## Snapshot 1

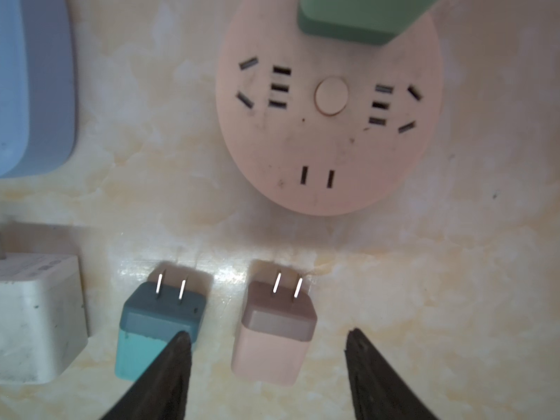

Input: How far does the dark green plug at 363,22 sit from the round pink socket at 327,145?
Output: about 43mm
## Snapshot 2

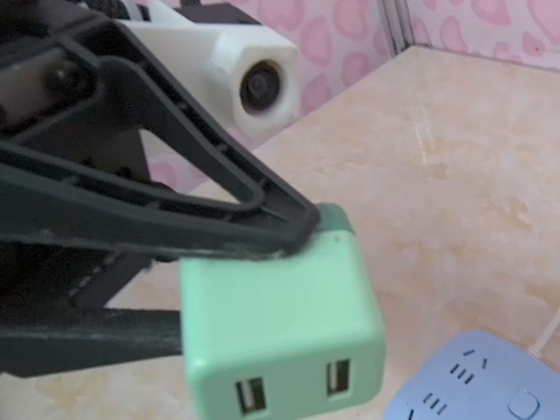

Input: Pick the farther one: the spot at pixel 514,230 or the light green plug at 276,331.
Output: the spot at pixel 514,230
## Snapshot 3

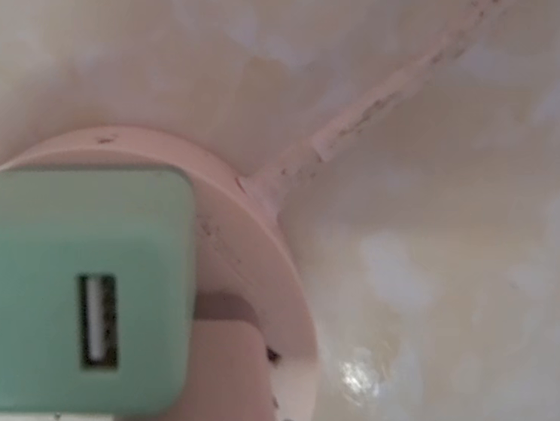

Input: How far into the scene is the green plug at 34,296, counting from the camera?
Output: about 64mm
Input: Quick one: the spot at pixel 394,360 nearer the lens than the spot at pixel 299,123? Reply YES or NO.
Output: NO
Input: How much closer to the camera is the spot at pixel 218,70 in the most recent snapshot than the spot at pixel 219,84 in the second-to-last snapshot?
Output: 92mm
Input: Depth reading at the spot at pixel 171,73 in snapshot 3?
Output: about 110mm
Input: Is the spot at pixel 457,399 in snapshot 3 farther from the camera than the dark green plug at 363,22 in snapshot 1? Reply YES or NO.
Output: YES
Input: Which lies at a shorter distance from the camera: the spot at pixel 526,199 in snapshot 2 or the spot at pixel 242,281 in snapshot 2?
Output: the spot at pixel 242,281 in snapshot 2
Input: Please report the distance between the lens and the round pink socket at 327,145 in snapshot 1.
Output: about 108mm
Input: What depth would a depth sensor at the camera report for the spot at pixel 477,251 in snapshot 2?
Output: about 392mm
